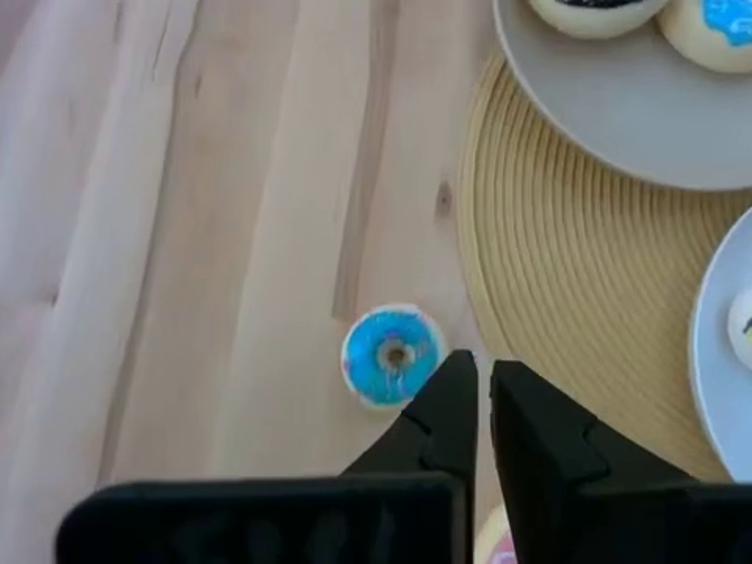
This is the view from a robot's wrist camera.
how far to the mini blue donut at (392, 353) from the fingertips -> About 125 mm straight-line.
